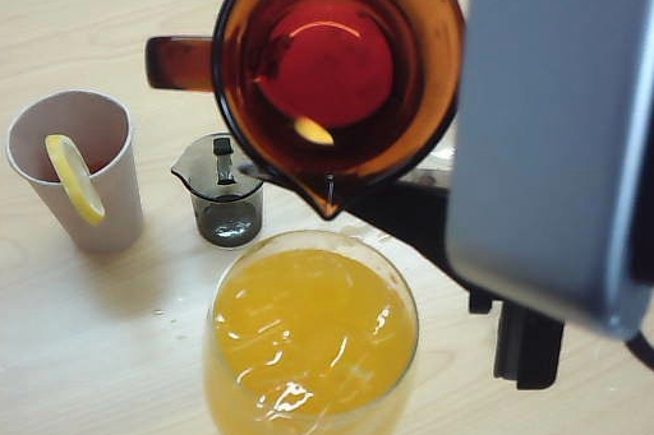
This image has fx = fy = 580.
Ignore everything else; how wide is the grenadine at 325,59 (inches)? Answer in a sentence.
For the grenadine at 325,59, the width is 1.3 in.

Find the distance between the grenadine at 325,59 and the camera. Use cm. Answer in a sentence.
Along the camera's viewing axis, the grenadine at 325,59 is 15.5 cm out.

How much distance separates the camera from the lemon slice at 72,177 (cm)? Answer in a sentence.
The depth of the lemon slice at 72,177 is 30.5 cm.

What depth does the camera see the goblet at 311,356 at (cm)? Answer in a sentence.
The depth of the goblet at 311,356 is 16.8 cm.

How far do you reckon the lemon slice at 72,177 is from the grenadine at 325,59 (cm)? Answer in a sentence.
The 3D distance between the lemon slice at 72,177 and the grenadine at 325,59 comes to 19.3 cm.

